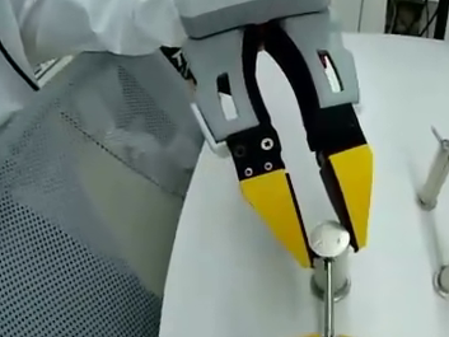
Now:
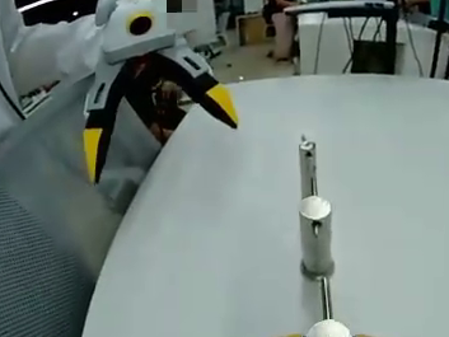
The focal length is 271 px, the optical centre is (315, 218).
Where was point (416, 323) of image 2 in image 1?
out of view
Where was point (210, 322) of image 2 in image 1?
out of view
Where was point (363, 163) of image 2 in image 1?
out of view
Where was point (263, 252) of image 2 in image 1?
[388, 265]
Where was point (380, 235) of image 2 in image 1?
out of view
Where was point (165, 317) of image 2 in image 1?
out of view
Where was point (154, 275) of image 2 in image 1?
[248, 296]
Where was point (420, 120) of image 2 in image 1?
out of view
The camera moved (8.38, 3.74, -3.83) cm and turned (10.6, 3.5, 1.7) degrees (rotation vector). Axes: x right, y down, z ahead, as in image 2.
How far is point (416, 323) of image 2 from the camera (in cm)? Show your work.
Match in image 1: out of view, so can't triangulate
Depth ~ 16.9 cm
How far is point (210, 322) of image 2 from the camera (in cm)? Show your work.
Match in image 1: out of view, so can't triangulate
Depth ~ 17.2 cm
